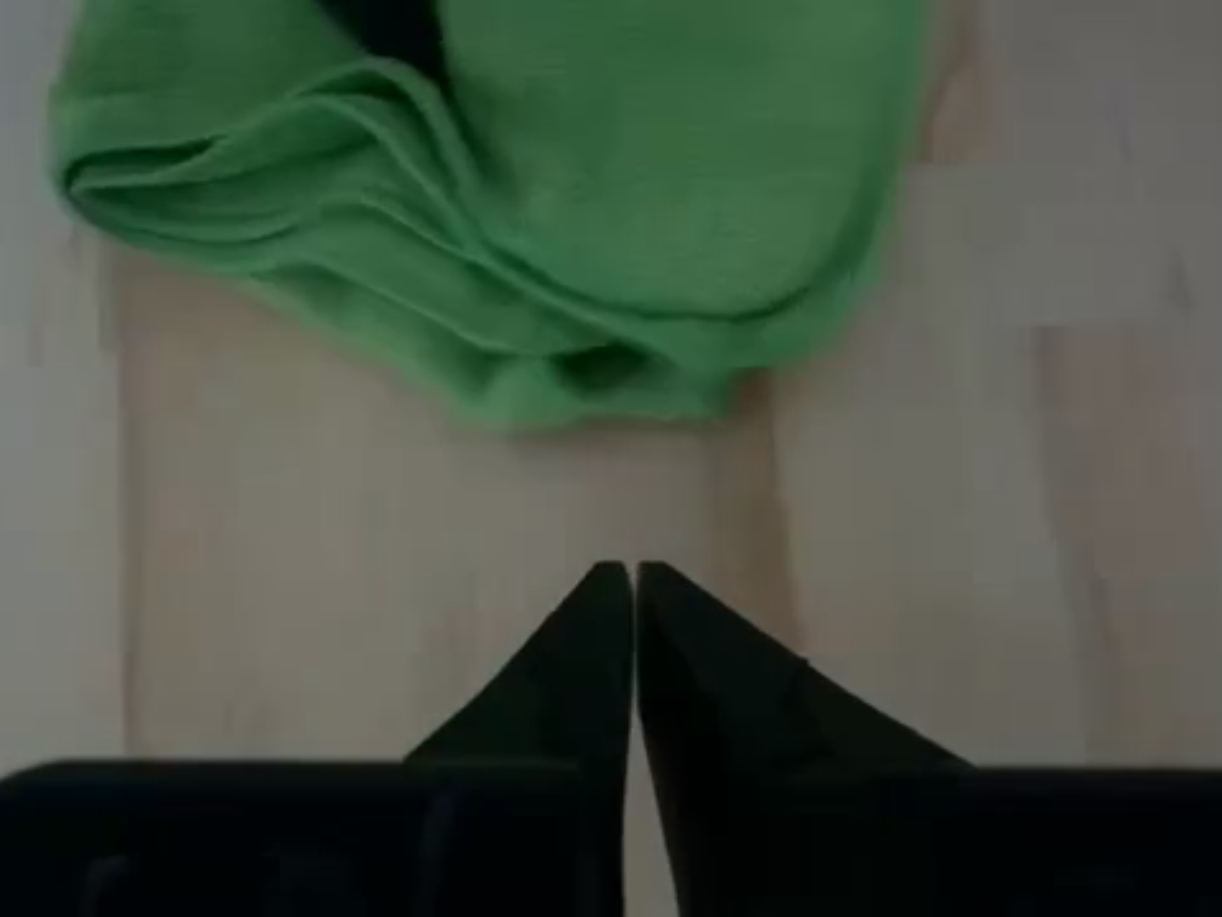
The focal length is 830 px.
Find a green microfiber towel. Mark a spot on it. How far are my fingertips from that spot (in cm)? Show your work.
Where the fingertips would meet: pixel (648, 610), depth ≈ 11.0 cm
Green microfiber towel: pixel (551, 189), depth ≈ 14.6 cm
Forward = object depth − fingertip depth = 14.6 − 11.0 = 3.6 cm
Right of the fingertips ≈ -1.4 cm
Down from the fingertips ≈ -6.8 cm
Distance = √(forward² + right² + down²) = √(3.6² + (-1.4)² + (-6.8)²) = 7.8 cm
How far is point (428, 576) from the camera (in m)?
0.17
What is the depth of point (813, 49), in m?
0.15
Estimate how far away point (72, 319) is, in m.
0.18
